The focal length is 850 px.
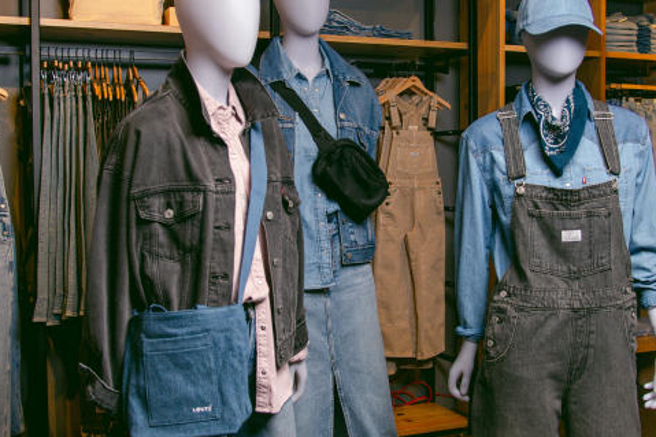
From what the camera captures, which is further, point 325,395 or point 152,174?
point 325,395

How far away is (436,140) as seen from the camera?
494 centimetres

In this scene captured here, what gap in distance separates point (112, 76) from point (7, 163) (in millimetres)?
681

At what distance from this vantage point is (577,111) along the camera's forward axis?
84.5 inches

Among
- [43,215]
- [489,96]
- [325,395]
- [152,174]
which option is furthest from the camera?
[489,96]

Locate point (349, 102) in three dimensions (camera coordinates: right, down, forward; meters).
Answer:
(0.07, -0.36, 2.64)

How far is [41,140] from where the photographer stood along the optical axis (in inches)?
145

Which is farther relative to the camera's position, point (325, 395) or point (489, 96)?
point (489, 96)

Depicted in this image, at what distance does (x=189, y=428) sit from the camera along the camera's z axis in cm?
166

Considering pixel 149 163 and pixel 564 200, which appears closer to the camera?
pixel 149 163

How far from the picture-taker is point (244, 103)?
1956mm

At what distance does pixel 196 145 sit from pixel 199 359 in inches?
17.4

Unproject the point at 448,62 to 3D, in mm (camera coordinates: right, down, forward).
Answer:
(691, -896, 4862)

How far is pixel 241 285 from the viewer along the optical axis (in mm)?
1810

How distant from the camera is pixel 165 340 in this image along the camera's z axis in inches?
64.9

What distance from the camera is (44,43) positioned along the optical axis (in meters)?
4.05

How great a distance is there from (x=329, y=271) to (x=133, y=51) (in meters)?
2.23

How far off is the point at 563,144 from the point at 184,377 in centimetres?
109

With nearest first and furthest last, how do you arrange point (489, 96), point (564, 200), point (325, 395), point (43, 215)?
point (564, 200)
point (325, 395)
point (43, 215)
point (489, 96)

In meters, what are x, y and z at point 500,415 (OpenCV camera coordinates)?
(0.42, 0.48, 2.07)

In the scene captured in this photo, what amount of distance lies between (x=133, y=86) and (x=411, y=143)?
1366mm

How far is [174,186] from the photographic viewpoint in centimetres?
175

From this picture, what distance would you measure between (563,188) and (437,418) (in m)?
2.69
